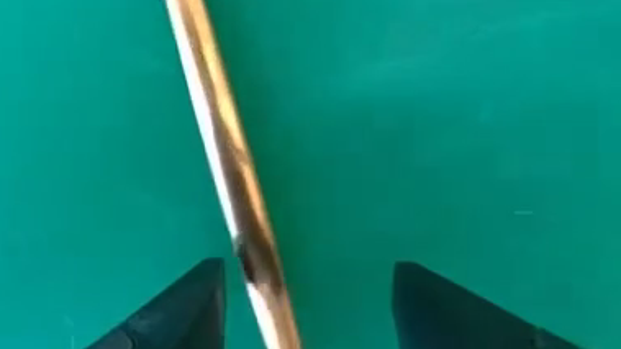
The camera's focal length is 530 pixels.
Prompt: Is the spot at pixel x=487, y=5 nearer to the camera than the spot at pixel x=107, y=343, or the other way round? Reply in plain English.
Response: Of the spot at pixel x=107, y=343 and the spot at pixel x=487, y=5, nearest the camera position is the spot at pixel x=107, y=343.

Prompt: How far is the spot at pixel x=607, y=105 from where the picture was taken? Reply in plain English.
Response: The camera sees the spot at pixel x=607, y=105 at a depth of 0.121 meters.

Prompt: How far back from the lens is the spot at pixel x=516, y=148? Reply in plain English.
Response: The spot at pixel x=516, y=148 is at a depth of 0.120 meters.

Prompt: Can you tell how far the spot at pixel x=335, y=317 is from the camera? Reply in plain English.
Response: From where the picture was taken, the spot at pixel x=335, y=317 is about 0.124 meters away.

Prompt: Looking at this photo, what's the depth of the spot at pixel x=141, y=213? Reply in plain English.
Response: The range from the camera to the spot at pixel x=141, y=213 is 0.111 meters.

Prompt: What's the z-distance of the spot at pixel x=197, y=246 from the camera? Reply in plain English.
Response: The spot at pixel x=197, y=246 has a depth from the camera of 0.115 meters.

